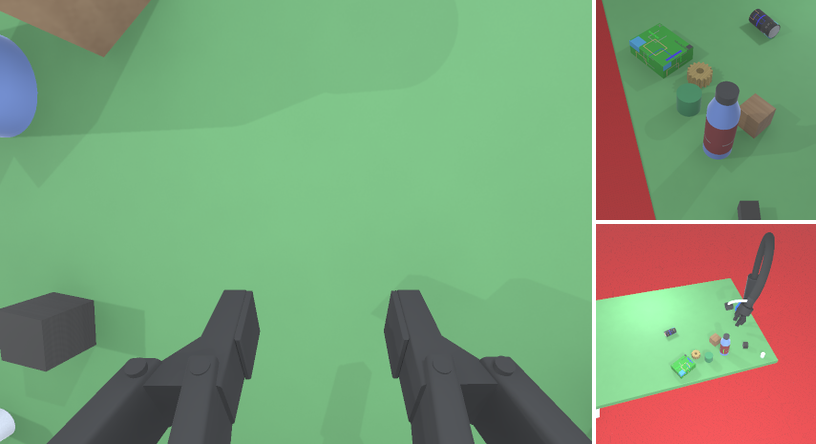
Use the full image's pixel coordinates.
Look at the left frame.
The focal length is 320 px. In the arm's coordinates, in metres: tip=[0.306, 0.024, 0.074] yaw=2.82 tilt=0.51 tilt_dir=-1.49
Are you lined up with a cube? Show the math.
Cube: at (46, 330)
Spot straight below the gripper: (337, 283)
Offset right in the image ≈ -0.128 m
Offset up in the image ≈ -0.023 m
Image right, in the arm's axes = (cos(yaw), sin(yaw)) = (cos(2.82), sin(2.82)) = (-0.949, 0.316)
Image up, in the arm's axes = (-sin(yaw), cos(yaw)) = (-0.316, -0.949)
Move = offset right · image right + offset up · image up = -0.128 · (-0.949, 0.316) + (-0.023) · (-0.316, -0.949) = (0.129, -0.019) m
New position = tip + move = (0.306, 0.024) + (0.129, -0.019) = (0.435, 0.005) m
Distance to move = √(0.129² + (-0.019)²) = 0.130 m
Lined up (within 0.02 m)? 0.130 ≥ 0.02, so no
